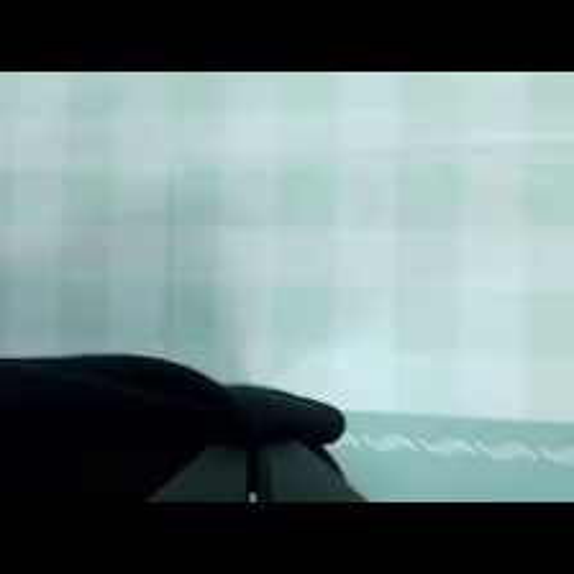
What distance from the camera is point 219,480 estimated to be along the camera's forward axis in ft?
0.47

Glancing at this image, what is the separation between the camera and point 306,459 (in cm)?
15.6

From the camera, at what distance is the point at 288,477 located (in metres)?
0.14

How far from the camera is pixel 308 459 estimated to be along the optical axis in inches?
6.13
